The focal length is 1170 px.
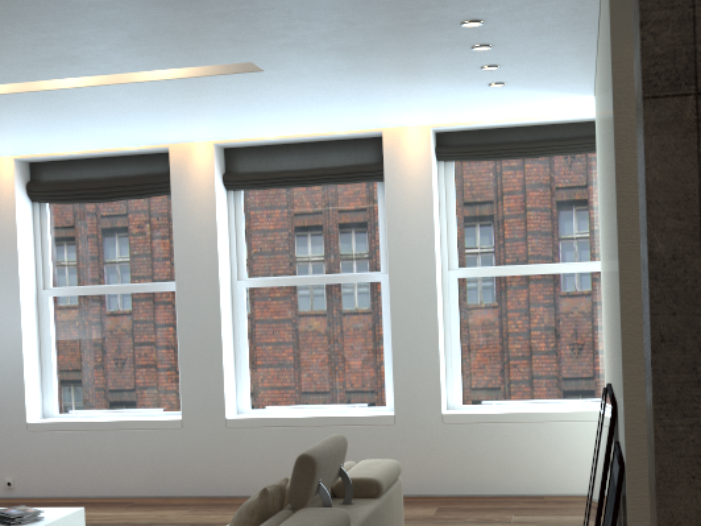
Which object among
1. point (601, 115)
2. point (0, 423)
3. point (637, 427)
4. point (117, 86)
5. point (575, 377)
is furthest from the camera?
point (0, 423)

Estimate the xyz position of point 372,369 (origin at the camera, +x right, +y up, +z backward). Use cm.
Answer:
(18, -91, -995)

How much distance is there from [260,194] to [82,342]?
2.11 m

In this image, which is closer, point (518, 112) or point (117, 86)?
point (117, 86)

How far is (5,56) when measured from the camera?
20.2 feet

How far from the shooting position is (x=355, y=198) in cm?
1005

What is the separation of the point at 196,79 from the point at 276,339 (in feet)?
11.6

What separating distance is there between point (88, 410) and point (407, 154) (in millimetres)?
3662

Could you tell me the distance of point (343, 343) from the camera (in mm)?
9999

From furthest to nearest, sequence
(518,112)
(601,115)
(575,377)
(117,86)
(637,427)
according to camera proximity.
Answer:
(575,377) → (518,112) → (117,86) → (601,115) → (637,427)

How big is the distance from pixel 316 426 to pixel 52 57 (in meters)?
4.44

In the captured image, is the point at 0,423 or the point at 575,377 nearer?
the point at 575,377

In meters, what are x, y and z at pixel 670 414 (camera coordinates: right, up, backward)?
(0.64, -0.30, -2.34)

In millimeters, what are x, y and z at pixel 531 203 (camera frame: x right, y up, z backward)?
(1496, 485, -9757)

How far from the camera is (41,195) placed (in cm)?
1046

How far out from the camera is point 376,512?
19.4 ft

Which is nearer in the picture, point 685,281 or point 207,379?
point 685,281

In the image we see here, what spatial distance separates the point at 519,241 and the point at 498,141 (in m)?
0.84

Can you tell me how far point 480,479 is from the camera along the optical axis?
9.42 m

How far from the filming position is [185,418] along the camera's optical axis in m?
9.91

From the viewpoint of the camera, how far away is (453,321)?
32.2 ft

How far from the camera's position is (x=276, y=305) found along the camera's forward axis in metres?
10.1

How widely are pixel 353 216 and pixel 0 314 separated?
10.6 feet
